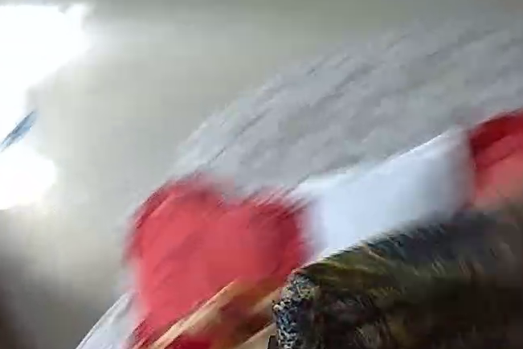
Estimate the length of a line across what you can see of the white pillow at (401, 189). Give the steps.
True span ≈ 31.3 cm
Endpoints: (304, 224), (472, 165)
Apparent span = √((472 - 304)² + (224 - 165)²) = 178 px
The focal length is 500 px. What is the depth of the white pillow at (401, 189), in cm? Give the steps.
Depth = focal length · true span / apparent span = 500 · 31.3 / 178 = 87.9 cm
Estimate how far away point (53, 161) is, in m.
1.466
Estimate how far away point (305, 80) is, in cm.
97.9
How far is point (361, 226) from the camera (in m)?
0.823
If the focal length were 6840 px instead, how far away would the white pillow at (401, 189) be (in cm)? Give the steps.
Depth = focal length · true span / apparent span = 6840 · 31.3 / 178 = 1202.8 cm
